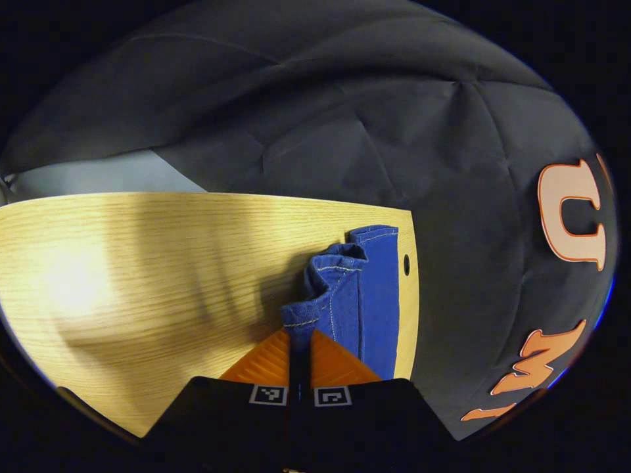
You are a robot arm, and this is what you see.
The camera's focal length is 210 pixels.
1. Who's farther from the camera here, the point at (451, 363) or the wooden table at (144, 263)?
the point at (451, 363)
2. What distance is there between the wooden table at (144, 263) and the point at (185, 97) (cm)? No need to be exact.
52 centimetres
3. Compute the depth of the point at (216, 305) in camera coordinates. Use cm. No need to be exact.
12 centimetres
4. How far does the point at (359, 190) lie from the point of view of this shot (cm)? No need to be exact.
71 centimetres
5. Pick the nearer of the point at (477, 232) and the point at (316, 182).
the point at (477, 232)
